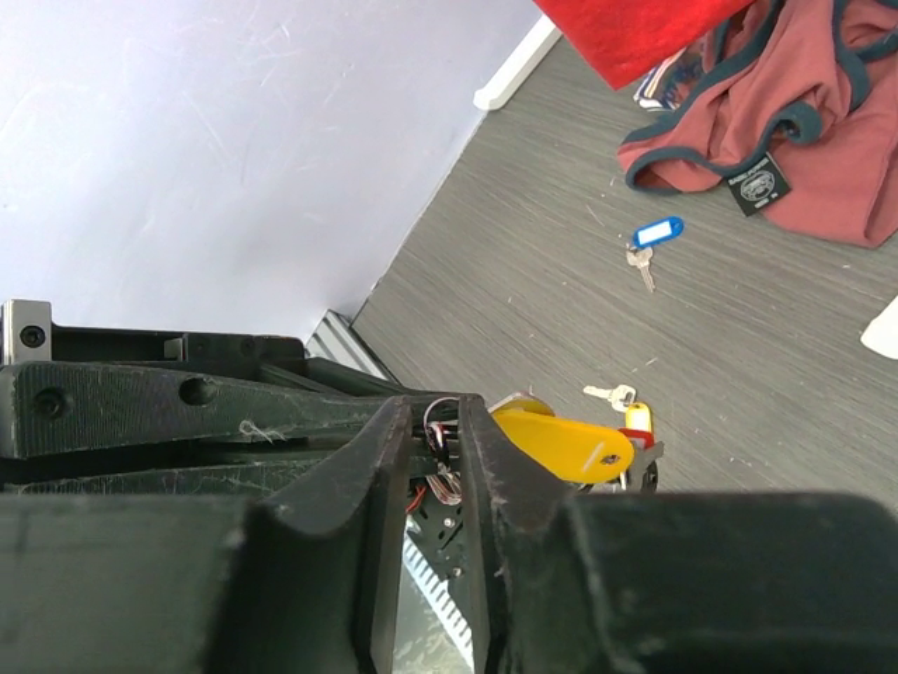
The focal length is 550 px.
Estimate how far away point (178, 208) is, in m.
0.664
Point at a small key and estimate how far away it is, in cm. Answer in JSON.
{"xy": [637, 256], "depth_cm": 53.6}
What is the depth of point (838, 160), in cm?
41.9
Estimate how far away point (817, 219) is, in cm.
42.7
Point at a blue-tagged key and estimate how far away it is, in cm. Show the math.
Pixel: (668, 228)
Opposite edges: (634, 240), (684, 223)
Size in the image = √((684 - 634)² + (240 - 223)²) = 53 px
Actual size ≈ 4.8 cm
Distance from the camera = focal length × actual size / size in the image = 550 × 4.8 / 53 = 49.8 cm
